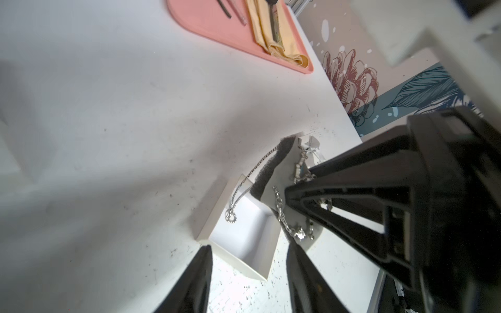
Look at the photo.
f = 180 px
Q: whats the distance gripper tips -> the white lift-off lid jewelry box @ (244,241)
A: 113 mm.
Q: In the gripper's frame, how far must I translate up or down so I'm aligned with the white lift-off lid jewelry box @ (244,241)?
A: 86 mm down.
